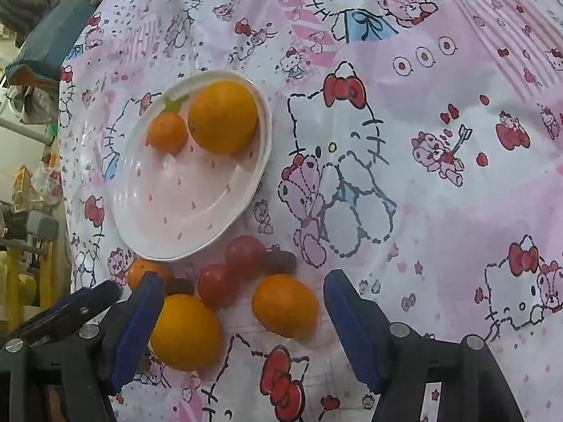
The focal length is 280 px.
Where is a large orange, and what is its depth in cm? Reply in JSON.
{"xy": [223, 112], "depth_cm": 21.0}
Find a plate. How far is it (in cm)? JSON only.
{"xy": [172, 202], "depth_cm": 28.1}
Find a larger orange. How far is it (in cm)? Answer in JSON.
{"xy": [187, 341], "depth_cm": 17.9}
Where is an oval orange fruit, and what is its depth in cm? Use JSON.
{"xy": [167, 134], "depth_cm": 27.6}
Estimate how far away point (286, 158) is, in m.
0.217
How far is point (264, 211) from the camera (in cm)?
21.6
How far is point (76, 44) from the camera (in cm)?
44.3
